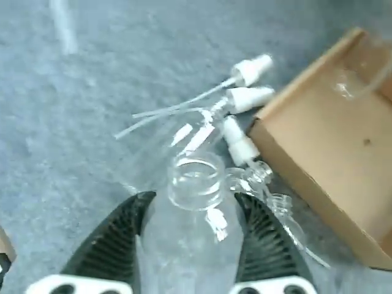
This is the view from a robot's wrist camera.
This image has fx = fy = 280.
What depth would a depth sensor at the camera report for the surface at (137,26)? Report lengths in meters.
0.28 meters
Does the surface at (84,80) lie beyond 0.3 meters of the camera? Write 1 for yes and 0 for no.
0
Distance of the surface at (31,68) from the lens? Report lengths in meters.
0.25 meters
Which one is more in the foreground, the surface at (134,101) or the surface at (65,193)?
the surface at (65,193)
